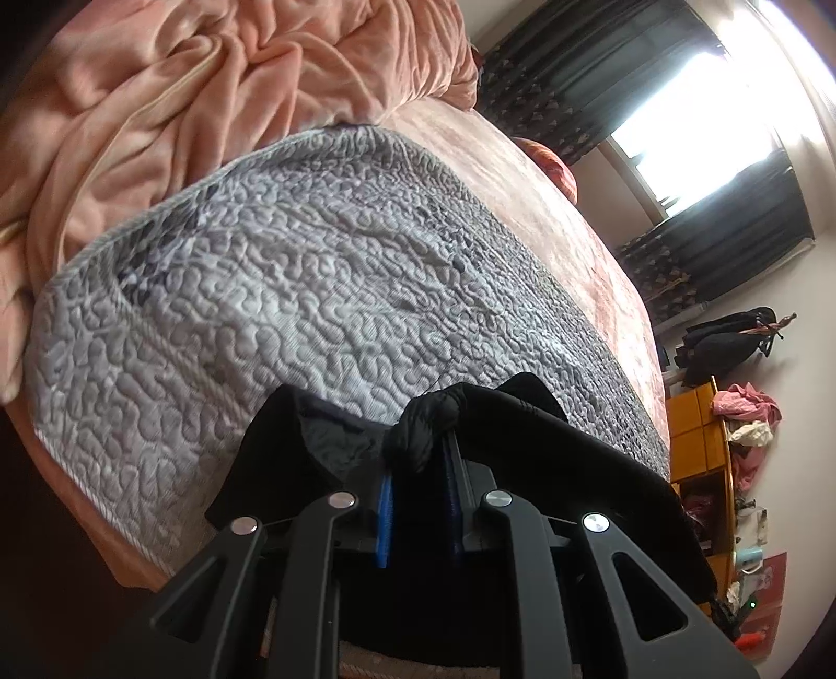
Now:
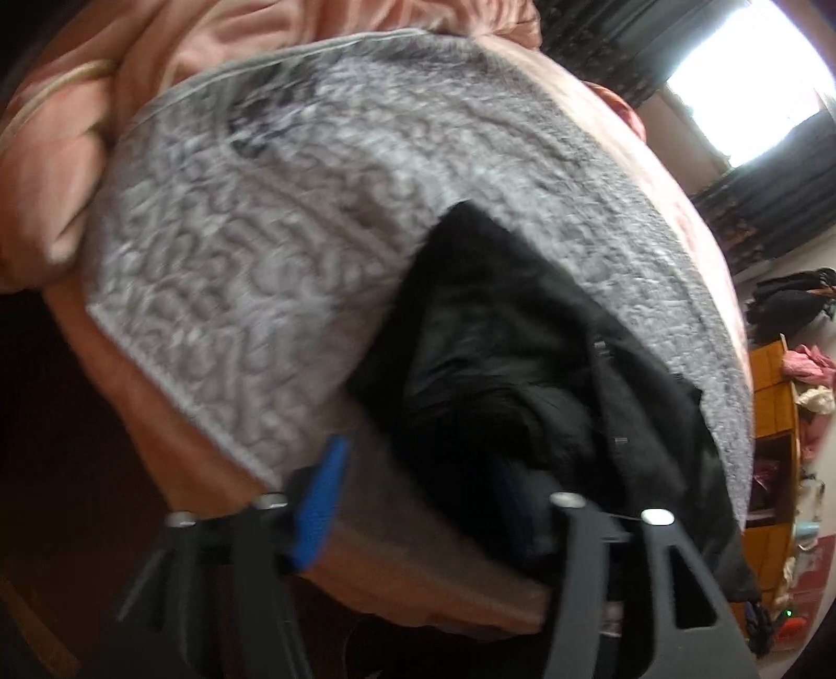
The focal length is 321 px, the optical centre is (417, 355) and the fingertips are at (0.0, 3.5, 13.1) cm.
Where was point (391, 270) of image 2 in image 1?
[238, 423]
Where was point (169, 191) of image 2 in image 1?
[79, 340]
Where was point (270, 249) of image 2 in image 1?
[151, 404]
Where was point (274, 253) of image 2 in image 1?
[154, 406]
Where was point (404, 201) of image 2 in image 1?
[250, 359]
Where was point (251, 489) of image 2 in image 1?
[157, 574]
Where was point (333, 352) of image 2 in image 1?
[198, 486]
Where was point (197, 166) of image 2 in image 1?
[96, 317]
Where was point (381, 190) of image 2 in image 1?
[231, 350]
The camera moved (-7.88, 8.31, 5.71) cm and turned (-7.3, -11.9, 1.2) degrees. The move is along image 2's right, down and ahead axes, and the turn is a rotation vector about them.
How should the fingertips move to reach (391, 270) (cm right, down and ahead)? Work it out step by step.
Match in image 1: (238, 423)
Lens distortion: too large to triangulate
Depth ≈ 20.6 cm
Right of the camera ≈ -1.8 cm
Down from the camera ≈ -5.6 cm
Offset = (right, down, depth) - fingertips = (-1.8, -5.6, 20.6) - (0.0, 3.5, 13.1) = (-1.8, -9.1, 7.5) cm
If I closed now, would that point be between the fingertips? no
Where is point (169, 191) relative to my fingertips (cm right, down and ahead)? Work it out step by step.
Match in image 1: (79, 340)
Lens distortion: too large to triangulate
Depth ≈ 14.7 cm
Right of the camera ≈ -16.9 cm
Down from the camera ≈ -11.2 cm
Offset = (right, down, depth) - fingertips = (-16.9, -11.2, 14.7) - (0.0, 3.5, 13.1) = (-16.9, -14.7, 1.6) cm
If I closed now, would that point be between the fingertips? no
